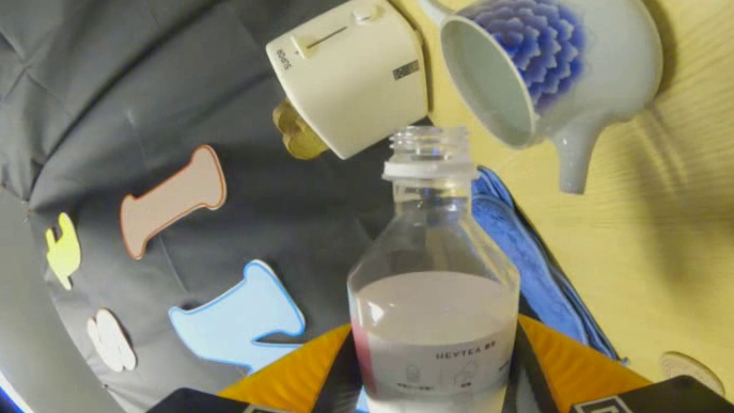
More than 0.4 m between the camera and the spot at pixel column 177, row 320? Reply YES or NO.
YES.
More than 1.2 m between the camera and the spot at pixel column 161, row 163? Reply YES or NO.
NO.
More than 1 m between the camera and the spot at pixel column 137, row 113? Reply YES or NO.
NO.
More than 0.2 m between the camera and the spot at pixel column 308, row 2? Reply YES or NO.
YES.
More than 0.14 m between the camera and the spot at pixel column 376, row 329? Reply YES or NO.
NO.
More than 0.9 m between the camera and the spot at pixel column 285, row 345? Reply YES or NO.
NO.
